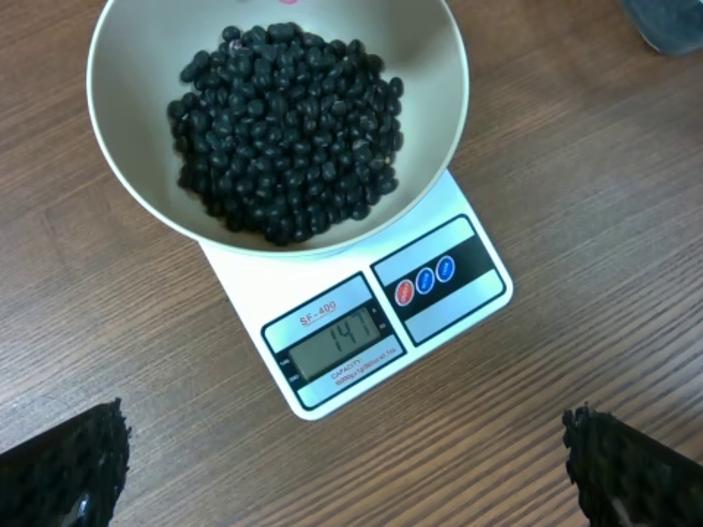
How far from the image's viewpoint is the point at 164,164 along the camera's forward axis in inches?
9.81

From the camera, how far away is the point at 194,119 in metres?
0.253

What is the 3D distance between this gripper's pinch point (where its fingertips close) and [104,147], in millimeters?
167

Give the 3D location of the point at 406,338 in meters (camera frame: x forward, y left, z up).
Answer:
(0.280, -0.032, -0.044)

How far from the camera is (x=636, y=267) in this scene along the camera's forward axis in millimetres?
314

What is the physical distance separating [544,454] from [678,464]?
24.8 cm

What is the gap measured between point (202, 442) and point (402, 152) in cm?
20.3

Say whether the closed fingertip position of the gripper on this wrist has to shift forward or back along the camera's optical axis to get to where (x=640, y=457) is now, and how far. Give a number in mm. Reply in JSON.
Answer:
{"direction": "back", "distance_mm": 19}

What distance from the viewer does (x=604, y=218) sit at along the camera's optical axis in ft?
1.043

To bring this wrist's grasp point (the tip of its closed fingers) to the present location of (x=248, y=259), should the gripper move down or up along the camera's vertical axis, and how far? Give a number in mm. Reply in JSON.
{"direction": "up", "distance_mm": 36}

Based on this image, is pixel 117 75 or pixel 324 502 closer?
pixel 117 75

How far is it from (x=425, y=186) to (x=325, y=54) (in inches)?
4.42

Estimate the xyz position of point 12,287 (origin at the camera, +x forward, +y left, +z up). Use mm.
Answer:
(287, 204, -15)

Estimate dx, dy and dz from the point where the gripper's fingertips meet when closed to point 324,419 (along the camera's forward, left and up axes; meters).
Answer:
(0.190, 0.017, -0.060)

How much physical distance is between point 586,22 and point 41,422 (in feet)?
1.469

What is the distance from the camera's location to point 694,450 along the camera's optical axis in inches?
11.63

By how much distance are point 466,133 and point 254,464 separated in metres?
0.250

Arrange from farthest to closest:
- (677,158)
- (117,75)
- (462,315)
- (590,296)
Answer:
(677,158), (590,296), (462,315), (117,75)

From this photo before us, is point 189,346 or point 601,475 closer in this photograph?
point 601,475

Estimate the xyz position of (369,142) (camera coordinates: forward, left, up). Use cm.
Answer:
(26.2, -1.0, 6.6)

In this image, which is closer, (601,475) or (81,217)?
(601,475)

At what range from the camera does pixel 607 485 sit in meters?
0.086

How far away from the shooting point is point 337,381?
273 mm

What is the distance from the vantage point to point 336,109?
0.256m

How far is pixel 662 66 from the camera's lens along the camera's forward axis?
341 mm

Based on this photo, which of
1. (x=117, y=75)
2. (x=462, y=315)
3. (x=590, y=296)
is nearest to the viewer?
(x=117, y=75)

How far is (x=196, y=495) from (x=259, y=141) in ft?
0.669
